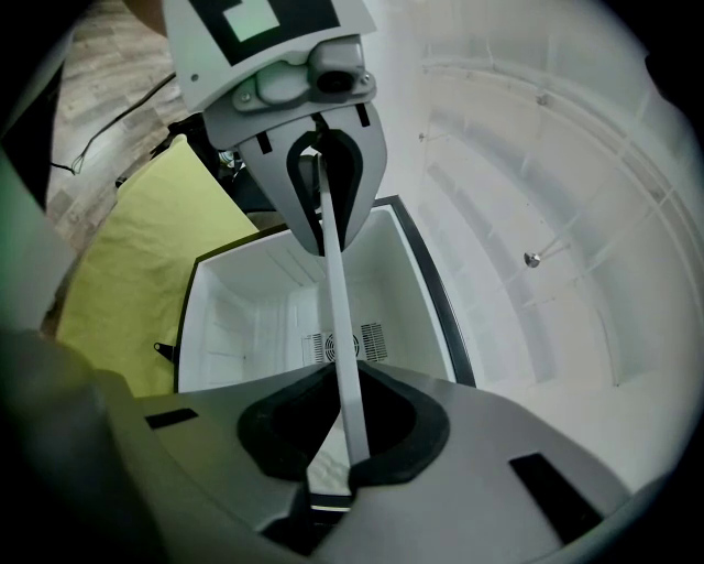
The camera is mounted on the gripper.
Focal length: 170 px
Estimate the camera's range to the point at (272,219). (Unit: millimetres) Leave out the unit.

812

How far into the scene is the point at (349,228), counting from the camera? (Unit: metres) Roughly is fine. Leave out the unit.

0.13

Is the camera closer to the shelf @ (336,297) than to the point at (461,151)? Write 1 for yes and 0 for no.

1

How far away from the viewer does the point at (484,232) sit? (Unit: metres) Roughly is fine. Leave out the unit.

2.36

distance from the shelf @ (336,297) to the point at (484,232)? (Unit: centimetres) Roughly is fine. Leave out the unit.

334

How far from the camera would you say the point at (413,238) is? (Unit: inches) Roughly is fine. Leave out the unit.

9

